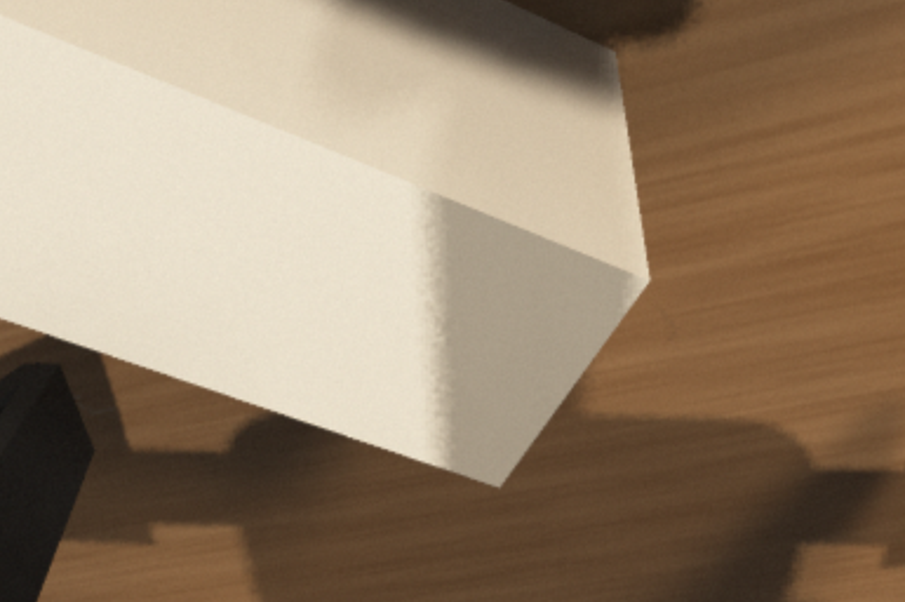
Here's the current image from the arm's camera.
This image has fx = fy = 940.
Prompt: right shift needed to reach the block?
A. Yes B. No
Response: B.

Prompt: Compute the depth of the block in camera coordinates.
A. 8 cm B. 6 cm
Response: B.

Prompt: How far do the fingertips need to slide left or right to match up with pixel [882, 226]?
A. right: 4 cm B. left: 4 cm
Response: A.

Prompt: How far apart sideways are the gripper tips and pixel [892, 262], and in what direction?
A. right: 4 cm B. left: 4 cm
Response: A.

